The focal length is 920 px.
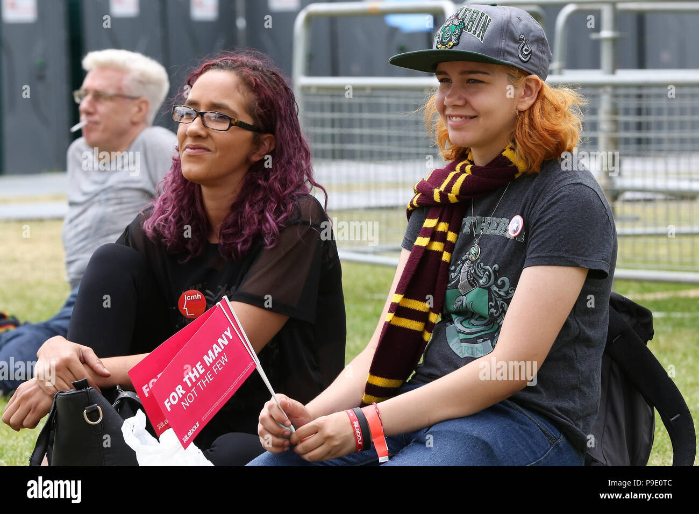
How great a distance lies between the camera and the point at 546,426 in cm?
215

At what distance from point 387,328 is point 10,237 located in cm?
792

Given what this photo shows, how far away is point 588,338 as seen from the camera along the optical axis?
2.20m

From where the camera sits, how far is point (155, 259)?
2.90 meters

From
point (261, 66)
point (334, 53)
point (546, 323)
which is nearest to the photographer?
point (546, 323)

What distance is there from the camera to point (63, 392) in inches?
91.1

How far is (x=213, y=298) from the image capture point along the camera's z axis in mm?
2762

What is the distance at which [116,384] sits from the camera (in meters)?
2.66

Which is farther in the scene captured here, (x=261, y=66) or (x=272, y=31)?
(x=272, y=31)

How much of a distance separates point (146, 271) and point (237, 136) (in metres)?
0.51

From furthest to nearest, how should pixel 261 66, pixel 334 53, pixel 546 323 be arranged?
pixel 334 53 → pixel 261 66 → pixel 546 323

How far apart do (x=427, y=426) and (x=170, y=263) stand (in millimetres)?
1081

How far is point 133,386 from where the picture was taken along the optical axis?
8.55ft

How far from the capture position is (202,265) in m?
2.82

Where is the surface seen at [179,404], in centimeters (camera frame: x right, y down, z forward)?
(-42, 36, 227)

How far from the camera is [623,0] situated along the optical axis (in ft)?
17.0

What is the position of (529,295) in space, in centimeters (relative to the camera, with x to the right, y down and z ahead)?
(41, 9, 209)

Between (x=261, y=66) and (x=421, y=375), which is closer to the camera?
(x=421, y=375)

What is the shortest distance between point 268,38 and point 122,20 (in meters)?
2.40

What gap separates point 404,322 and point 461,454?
0.41 meters

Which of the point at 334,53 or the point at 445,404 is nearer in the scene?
the point at 445,404

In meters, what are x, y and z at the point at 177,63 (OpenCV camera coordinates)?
(-2.83, -3.19, 15.18)

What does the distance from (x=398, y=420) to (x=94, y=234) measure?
9.17ft
